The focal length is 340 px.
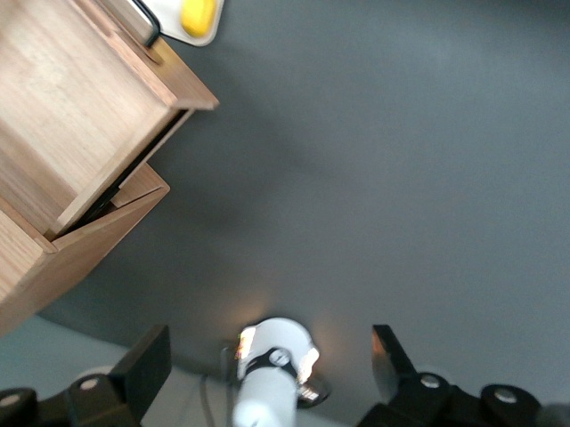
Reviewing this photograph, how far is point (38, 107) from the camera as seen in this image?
1.418 ft

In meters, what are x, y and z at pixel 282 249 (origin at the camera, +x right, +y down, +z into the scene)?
(-0.014, 0.078, 0.754)

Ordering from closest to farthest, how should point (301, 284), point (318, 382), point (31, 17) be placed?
point (31, 17)
point (301, 284)
point (318, 382)

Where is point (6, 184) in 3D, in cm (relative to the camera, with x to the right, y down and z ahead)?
(-36.0, -3.8, 43.3)

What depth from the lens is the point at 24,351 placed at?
82.3 cm

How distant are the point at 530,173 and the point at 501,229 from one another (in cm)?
11.8

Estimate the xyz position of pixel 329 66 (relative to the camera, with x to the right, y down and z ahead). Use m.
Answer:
(0.073, -0.269, 0.621)

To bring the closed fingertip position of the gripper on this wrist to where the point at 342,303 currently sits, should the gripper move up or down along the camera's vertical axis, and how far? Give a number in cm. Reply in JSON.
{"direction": "down", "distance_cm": 15.2}

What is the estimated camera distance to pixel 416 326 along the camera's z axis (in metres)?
0.783

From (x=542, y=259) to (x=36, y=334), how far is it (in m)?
1.194

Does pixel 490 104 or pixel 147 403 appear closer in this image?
pixel 147 403

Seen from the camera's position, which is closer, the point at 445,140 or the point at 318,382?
the point at 445,140

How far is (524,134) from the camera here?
0.622m

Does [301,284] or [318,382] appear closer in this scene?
[301,284]

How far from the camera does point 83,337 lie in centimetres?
90.2

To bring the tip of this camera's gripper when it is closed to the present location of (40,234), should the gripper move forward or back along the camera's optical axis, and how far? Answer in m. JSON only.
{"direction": "forward", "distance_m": 0.252}

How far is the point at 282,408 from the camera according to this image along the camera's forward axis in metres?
0.629

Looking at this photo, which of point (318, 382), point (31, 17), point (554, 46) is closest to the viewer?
point (31, 17)

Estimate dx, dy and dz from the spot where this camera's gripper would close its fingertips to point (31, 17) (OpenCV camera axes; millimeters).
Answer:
(-292, -284, 244)

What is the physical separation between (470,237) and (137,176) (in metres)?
0.680

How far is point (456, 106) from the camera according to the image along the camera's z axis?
2.033 feet

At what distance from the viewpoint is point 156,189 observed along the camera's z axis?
0.688 metres

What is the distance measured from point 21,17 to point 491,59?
0.691 metres

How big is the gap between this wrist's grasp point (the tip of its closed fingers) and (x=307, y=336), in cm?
70.5

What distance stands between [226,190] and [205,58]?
25.8cm

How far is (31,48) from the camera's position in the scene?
410 millimetres

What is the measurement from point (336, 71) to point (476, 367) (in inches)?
29.18
